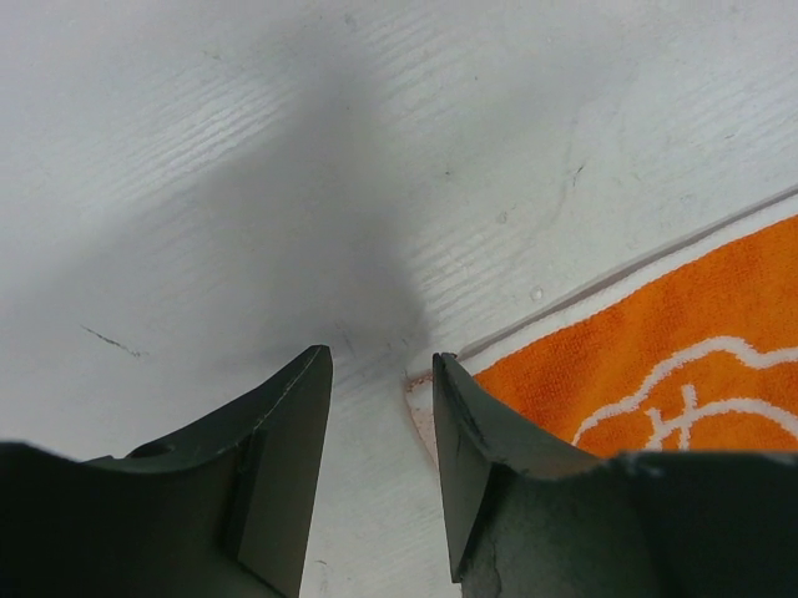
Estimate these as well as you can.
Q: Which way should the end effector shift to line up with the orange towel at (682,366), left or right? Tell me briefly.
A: Right for the orange towel.
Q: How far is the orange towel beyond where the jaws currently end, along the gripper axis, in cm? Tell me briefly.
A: The orange towel: 1.1 centimetres.
